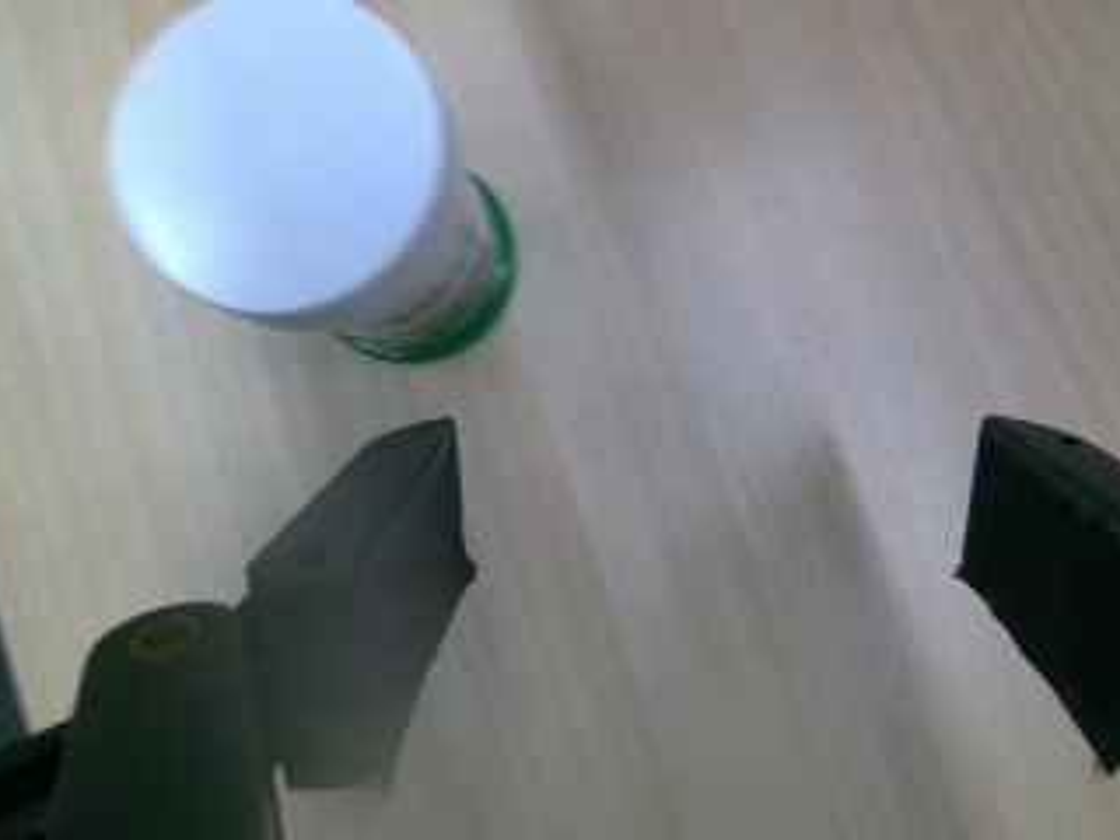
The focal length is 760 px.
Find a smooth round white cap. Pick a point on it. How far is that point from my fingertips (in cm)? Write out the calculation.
Where the fingertips would meet: pixel (705, 478), depth ≈ 11.2 cm
Smooth round white cap: pixel (285, 166), depth ≈ 8.8 cm
Ahead = object depth - fingertip depth = 8.8 - 11.2 = -2.4 cm
Right of the fingertips ≈ -5.1 cm
Down from the fingertips ≈ -3.8 cm
Straight-line distance = √(ahead² + right² + down²) = √((-2.4)² + (-5.1)² + (-3.8)²) = 6.8 cm
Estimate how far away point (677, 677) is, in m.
0.141
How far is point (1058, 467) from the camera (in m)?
0.082
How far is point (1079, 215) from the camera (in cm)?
14.4
